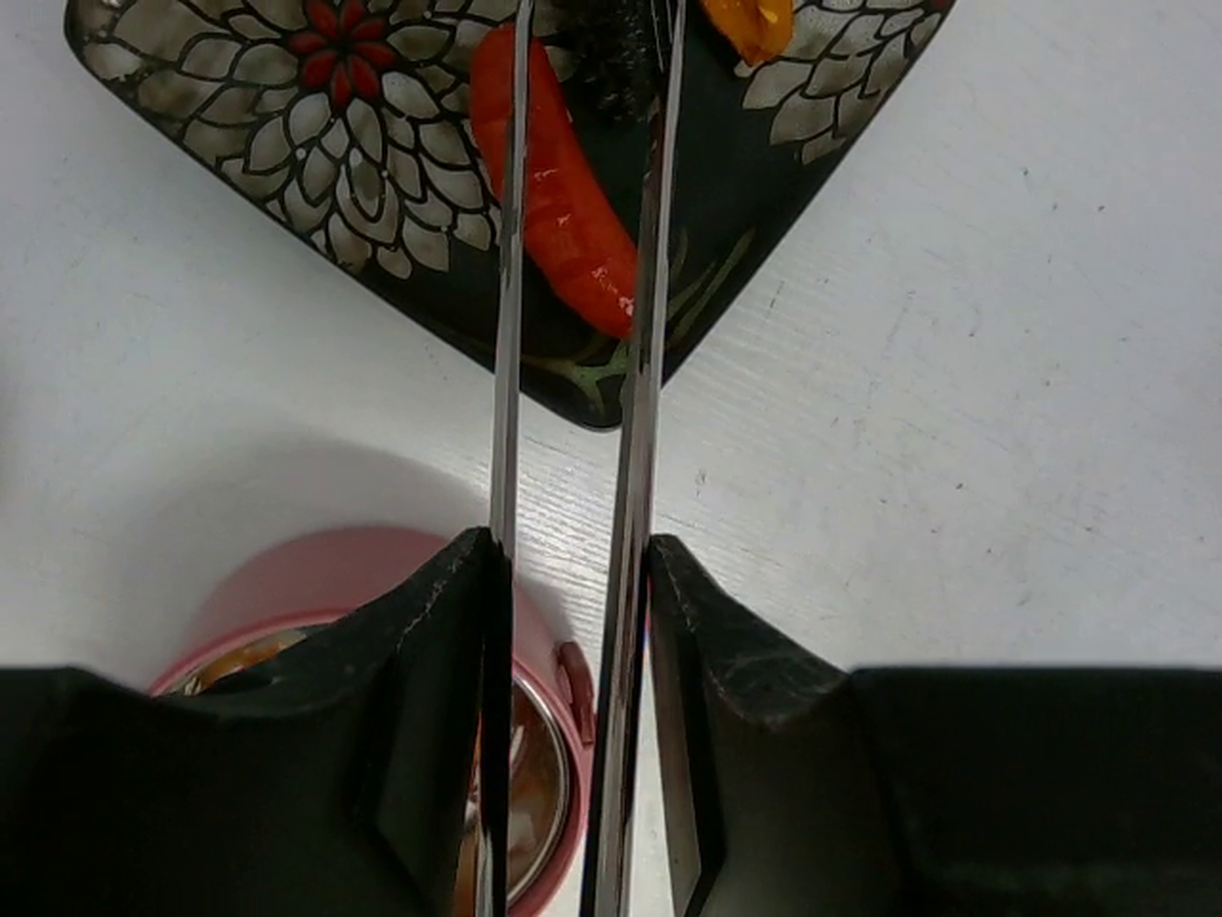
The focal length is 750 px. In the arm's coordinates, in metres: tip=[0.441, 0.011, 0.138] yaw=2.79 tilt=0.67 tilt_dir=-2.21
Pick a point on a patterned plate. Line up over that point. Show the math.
Patterned plate: pixel (325, 106)
Where the gripper would land: (508, 429)
Gap right in the image ≈ -0.052 m
Gap up in the image ≈ 0.102 m
Image right, in the arm's axes = (cos(yaw), sin(yaw)) = (cos(2.79), sin(2.79)) = (-0.939, 0.344)
Image up, in the arm's axes = (-sin(yaw), cos(yaw)) = (-0.344, -0.939)
Move = gap right × image right + gap up × image up = -0.052 × (-0.939, 0.344) + 0.102 × (-0.344, -0.939) = (0.014, -0.114) m
New position = tip + move = (0.441, 0.011) + (0.014, -0.114) = (0.455, -0.103) m
Distance to move = √(0.014² + (-0.114)²) = 0.115 m
Lined up before the move (within 0.02 m)? 0.115 ≥ 0.02, so no
